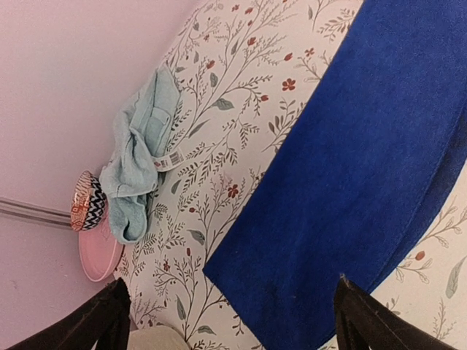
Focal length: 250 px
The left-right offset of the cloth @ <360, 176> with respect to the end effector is ten centimetres to the right.
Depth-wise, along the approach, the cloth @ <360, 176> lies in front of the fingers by ten centimetres.
